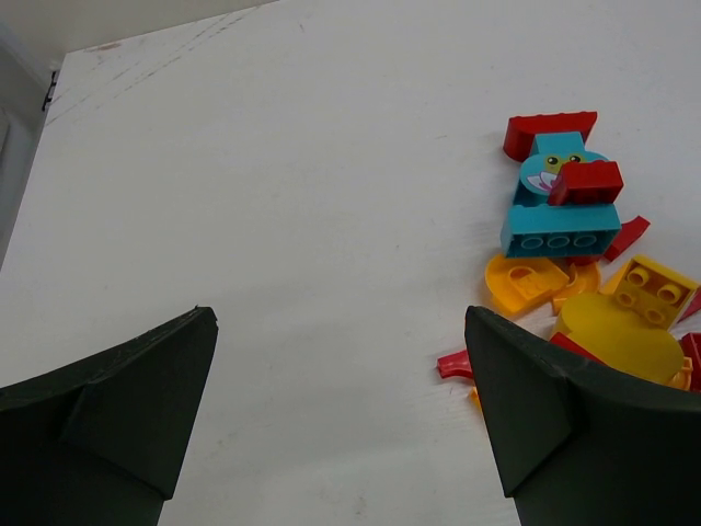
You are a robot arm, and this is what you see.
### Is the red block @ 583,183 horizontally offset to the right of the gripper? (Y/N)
Y

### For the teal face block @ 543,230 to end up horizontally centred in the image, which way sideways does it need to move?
left

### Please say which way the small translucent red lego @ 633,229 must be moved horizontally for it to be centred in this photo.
left

